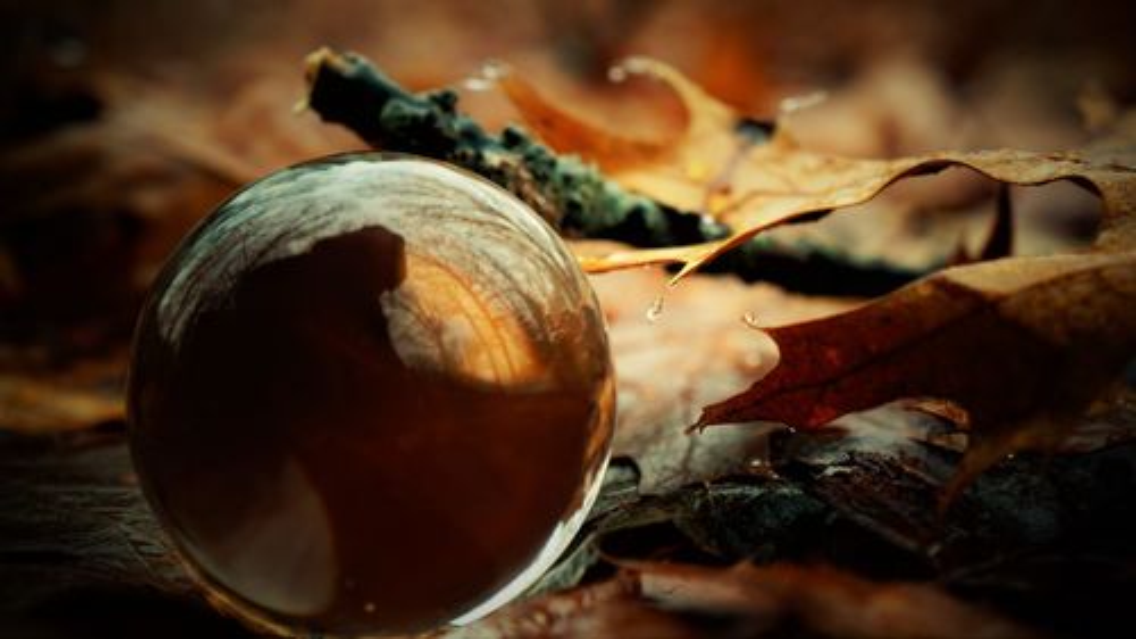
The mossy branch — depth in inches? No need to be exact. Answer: Roughly 8 inches.
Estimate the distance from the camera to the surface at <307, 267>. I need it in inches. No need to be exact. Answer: Roughly 6 inches.
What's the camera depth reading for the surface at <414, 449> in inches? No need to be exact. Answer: Roughly 6 inches.
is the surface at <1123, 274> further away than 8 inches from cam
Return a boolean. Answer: False
